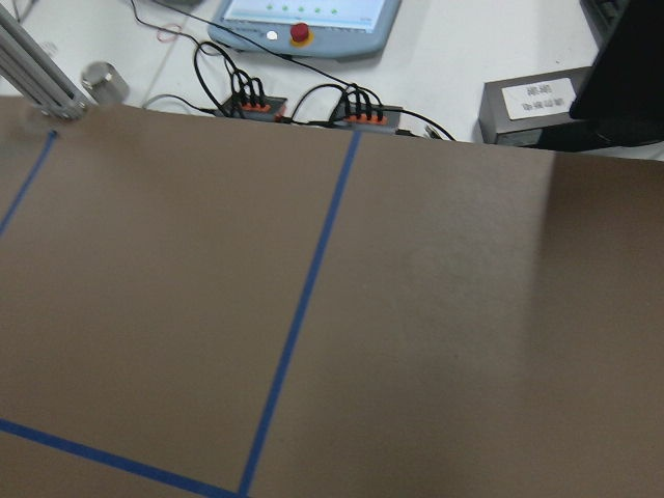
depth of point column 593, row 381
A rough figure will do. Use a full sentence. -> Point column 593, row 381 lies at roughly 42 cm from the camera.
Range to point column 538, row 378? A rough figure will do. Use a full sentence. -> The distance between the lens and point column 538, row 378 is 42 cm.
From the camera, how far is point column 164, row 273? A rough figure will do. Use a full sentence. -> From the lens, point column 164, row 273 is about 52 cm away.
